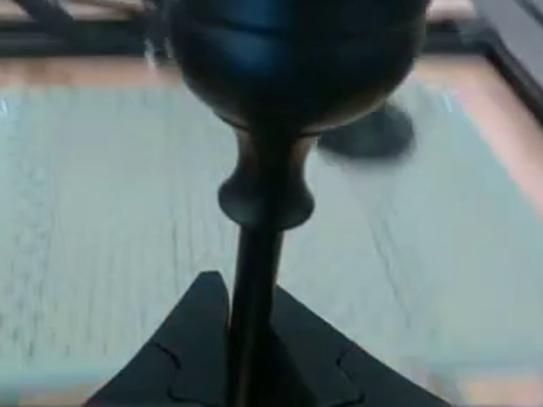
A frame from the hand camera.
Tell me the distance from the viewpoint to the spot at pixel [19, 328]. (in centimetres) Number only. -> 22.9
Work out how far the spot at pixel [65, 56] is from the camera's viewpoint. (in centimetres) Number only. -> 62.8
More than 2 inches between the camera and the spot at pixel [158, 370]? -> Yes
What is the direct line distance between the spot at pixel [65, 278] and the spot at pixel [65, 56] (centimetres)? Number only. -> 45.7
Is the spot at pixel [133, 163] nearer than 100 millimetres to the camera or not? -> No
